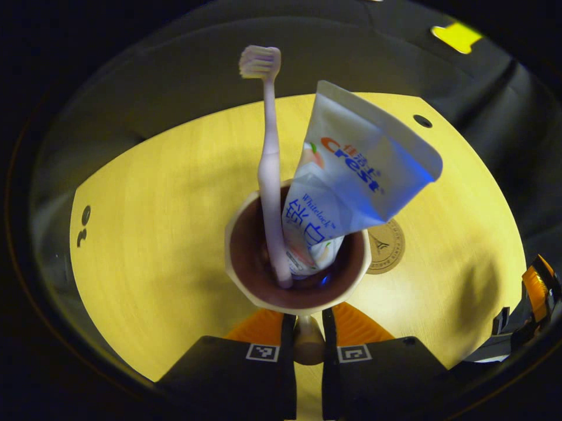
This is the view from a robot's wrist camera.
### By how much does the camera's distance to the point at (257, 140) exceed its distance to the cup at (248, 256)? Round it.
0.18 m.

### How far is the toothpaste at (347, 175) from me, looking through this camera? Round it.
0.06 m.

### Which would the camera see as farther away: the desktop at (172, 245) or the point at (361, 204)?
The desktop at (172, 245).

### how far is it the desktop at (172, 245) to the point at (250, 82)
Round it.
0.33 m.

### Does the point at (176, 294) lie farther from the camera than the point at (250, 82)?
No.

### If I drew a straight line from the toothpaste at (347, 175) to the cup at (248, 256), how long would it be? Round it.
0.08 m.

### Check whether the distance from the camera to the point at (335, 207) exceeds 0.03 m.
Yes.

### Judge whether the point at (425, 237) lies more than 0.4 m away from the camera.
No.

